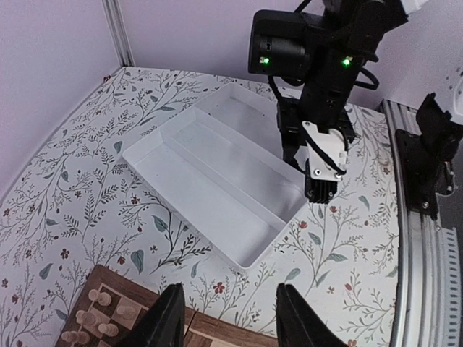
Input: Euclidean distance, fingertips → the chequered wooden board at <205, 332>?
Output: Distance is 0.182 m.
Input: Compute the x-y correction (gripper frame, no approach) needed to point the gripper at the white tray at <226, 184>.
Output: It's 0.007 m left and 0.084 m down.
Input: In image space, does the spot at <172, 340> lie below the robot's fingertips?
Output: Yes.
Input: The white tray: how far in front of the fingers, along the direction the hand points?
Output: Looks like 0.250 m.
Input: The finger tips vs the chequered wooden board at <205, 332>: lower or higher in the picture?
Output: In the picture, the finger tips appear higher than the chequered wooden board at <205, 332>.
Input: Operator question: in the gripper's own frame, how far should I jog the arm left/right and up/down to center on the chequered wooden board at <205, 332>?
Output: Move 0.027 m left and 0.167 m down.
